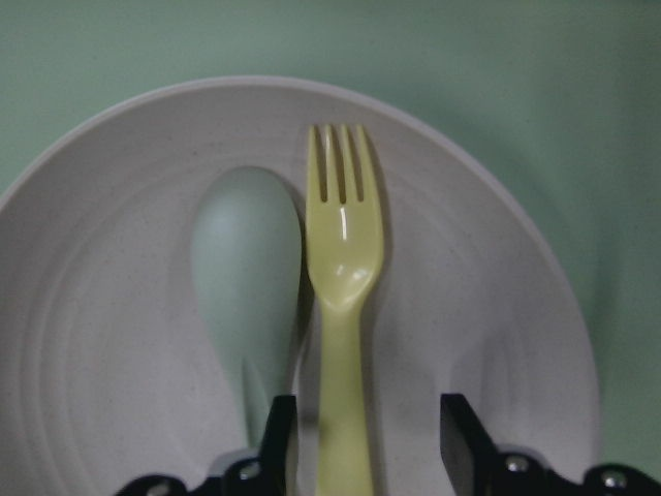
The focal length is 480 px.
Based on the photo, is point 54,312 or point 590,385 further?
point 54,312

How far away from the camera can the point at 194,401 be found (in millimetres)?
168

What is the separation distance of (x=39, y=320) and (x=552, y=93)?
186 millimetres

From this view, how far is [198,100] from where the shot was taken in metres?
0.141

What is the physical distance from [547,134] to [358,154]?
0.063 m

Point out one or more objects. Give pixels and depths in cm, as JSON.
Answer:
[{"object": "fork", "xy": [340, 258], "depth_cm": 15.4}]

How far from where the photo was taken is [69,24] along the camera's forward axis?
0.555ft

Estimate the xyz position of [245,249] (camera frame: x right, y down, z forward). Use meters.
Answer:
(-0.027, 0.000, 0.149)

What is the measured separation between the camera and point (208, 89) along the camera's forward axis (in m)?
0.137

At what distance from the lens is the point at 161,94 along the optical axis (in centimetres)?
13.8

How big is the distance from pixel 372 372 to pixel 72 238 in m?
0.109

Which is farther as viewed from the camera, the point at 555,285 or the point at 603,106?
the point at 603,106

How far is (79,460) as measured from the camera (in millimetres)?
169

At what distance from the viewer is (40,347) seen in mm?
164

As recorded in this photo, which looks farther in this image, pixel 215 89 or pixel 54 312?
pixel 54 312

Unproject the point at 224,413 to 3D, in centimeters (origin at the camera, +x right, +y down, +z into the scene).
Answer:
(-3.7, 5.7, 16.7)

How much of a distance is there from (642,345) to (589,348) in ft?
0.145

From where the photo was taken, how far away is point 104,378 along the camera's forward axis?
0.553ft
